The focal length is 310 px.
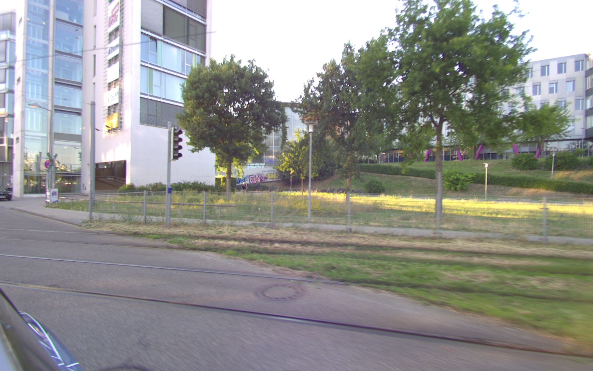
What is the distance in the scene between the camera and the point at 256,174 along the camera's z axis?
67.1 meters

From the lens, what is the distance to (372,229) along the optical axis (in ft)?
33.6

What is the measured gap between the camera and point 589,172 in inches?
1606

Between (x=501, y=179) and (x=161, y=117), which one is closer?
(x=161, y=117)

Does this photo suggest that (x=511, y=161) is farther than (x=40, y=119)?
Yes

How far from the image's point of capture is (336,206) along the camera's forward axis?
17.4 metres

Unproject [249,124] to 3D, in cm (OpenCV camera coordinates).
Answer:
(-313, -431, 2277)

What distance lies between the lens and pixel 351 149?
763 inches

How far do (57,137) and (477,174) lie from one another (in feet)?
182

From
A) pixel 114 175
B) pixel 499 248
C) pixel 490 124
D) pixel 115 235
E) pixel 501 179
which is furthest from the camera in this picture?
pixel 114 175

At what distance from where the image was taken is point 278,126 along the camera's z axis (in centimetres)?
2413

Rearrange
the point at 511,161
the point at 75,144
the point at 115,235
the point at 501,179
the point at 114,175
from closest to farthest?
the point at 115,235 < the point at 75,144 < the point at 501,179 < the point at 511,161 < the point at 114,175

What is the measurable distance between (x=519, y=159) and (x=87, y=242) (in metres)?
54.6

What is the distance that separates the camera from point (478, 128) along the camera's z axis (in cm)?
1429

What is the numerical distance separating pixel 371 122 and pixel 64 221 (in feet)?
48.5

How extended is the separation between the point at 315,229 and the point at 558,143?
8048cm

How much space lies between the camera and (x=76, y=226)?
37.3 ft

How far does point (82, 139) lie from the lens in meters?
38.0

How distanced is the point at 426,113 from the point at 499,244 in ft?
34.0

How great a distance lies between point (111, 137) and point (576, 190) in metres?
53.5

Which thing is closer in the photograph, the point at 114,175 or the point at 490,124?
the point at 490,124

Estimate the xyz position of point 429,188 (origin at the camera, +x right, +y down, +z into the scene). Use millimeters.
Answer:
(21138, 563, 47382)

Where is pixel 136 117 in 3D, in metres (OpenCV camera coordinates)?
(-14.90, -6.23, 29.62)
